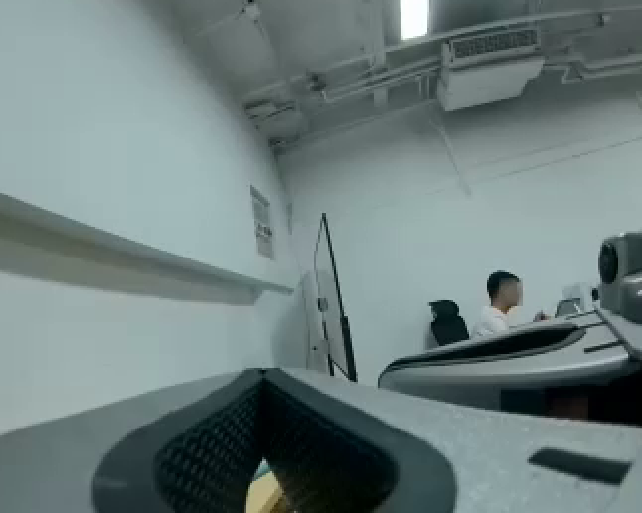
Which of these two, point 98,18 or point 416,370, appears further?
point 98,18

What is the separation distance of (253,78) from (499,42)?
2187 millimetres

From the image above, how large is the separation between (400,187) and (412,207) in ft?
0.763

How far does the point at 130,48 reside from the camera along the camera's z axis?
3.262 ft

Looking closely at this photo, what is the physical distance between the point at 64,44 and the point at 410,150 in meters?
2.959

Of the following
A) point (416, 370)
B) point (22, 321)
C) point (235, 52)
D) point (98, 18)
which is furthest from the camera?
point (235, 52)

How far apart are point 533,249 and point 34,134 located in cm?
343.3

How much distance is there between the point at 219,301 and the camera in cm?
176.7

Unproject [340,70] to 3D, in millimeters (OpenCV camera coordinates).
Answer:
(238, -1682, 2469)

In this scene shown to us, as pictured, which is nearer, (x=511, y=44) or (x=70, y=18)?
(x=70, y=18)

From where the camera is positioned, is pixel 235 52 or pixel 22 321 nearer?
pixel 22 321

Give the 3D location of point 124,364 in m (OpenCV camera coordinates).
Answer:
(-0.718, 0.431, 0.953)

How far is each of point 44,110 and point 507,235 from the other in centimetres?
328.2

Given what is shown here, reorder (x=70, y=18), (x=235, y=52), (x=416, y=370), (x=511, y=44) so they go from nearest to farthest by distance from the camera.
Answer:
(x=416, y=370)
(x=70, y=18)
(x=235, y=52)
(x=511, y=44)

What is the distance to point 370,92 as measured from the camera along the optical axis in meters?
2.798

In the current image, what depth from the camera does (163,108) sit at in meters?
1.231

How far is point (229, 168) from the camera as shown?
190.6cm

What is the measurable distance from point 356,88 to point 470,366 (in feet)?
9.928

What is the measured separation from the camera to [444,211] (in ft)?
9.242

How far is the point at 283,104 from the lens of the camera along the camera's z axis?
2.580m

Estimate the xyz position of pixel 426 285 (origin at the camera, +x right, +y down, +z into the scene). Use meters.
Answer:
(0.960, 0.267, 2.760)

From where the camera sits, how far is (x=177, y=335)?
4.311 feet

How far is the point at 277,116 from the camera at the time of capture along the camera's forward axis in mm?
2716
